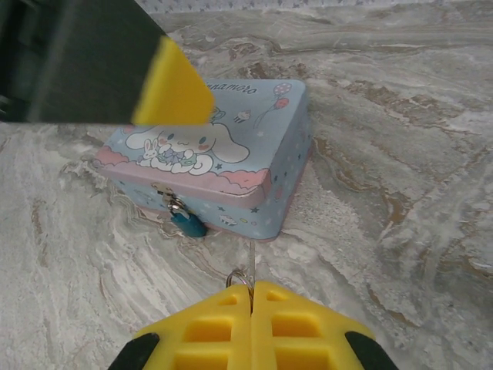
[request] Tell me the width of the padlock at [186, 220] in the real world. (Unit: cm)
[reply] 1.8cm
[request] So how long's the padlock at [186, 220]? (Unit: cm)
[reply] 4.5cm
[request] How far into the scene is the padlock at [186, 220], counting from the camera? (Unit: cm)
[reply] 26.7cm
